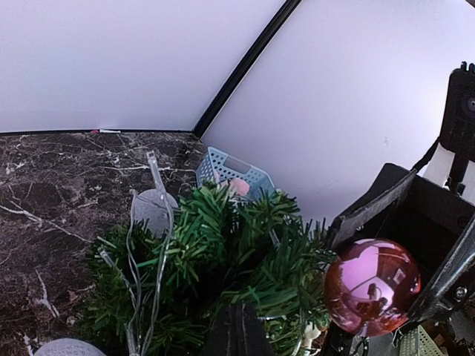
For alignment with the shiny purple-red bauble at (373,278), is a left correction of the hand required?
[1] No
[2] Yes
[1]

